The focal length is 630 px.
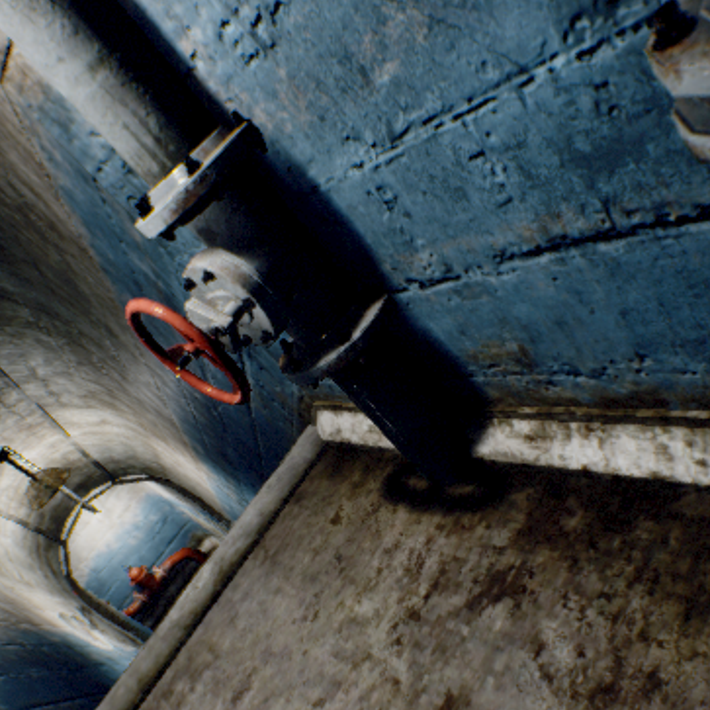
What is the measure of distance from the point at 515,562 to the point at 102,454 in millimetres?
5747

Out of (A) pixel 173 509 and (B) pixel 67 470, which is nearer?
(B) pixel 67 470

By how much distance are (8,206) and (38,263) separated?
1.58 ft

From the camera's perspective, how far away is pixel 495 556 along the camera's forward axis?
1562 mm

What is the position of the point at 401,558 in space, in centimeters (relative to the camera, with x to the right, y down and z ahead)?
(14, 62, 179)

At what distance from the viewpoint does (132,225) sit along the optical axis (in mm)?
2303

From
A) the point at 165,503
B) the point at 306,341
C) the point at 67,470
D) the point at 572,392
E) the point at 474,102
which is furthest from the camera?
the point at 165,503

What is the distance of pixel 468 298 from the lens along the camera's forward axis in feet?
4.82

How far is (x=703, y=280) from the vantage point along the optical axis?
1.05m

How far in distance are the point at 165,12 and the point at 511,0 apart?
762 mm

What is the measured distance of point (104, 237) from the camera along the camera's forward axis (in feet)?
8.36

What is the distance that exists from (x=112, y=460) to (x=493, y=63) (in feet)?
21.2

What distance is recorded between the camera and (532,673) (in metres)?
1.24

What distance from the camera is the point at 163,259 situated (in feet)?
7.77

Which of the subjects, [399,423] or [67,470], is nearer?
[399,423]

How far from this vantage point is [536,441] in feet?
5.43

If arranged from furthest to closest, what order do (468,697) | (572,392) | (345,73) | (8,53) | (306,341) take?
(8,53) → (306,341) → (572,392) → (468,697) → (345,73)

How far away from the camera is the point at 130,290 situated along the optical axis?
113 inches

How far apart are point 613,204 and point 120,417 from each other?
5.21 m

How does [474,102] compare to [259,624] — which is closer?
[474,102]

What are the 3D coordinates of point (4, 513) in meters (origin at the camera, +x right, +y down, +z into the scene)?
(-3.04, 1.42, 5.45)

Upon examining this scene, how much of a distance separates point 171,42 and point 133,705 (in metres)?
2.04

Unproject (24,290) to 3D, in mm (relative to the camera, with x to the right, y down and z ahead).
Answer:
(-1865, -326, 3740)
